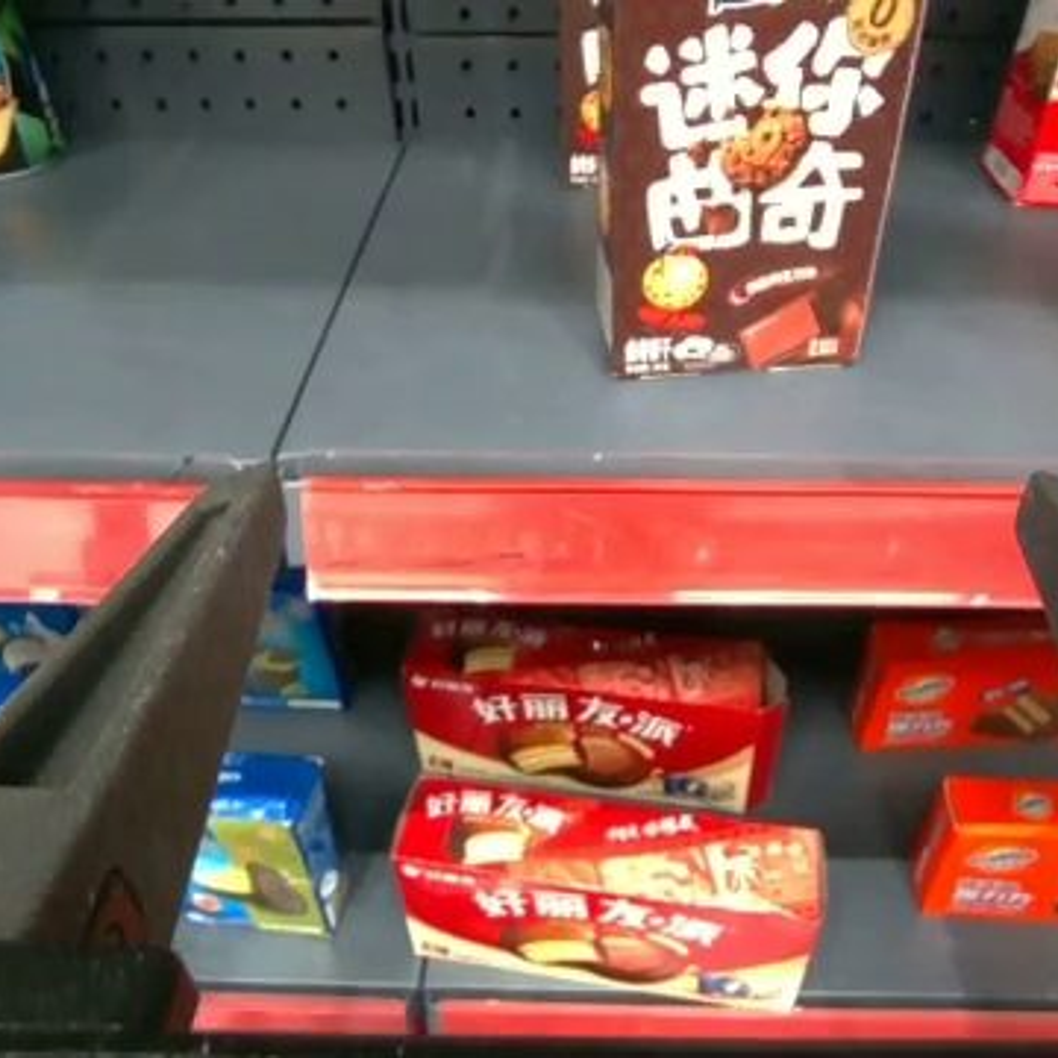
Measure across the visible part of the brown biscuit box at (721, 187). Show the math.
True span ≈ 9.0 cm
Endpoints: (602, 185), (887, 192)
Span in pixels = √((887 − 602)² + (192 − 185)²) = 285 px
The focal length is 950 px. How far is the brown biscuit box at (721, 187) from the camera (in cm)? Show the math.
Depth = focal length × true span ÷ span in pixels = 950 × 9.0 ÷ 285 = 30.0 cm
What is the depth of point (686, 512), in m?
0.29
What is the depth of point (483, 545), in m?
0.30
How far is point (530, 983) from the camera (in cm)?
56.5
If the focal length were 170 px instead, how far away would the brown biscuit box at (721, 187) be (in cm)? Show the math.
Depth = focal length × true span ÷ span in pixels = 170 × 9.0 ÷ 285 = 5.4 cm
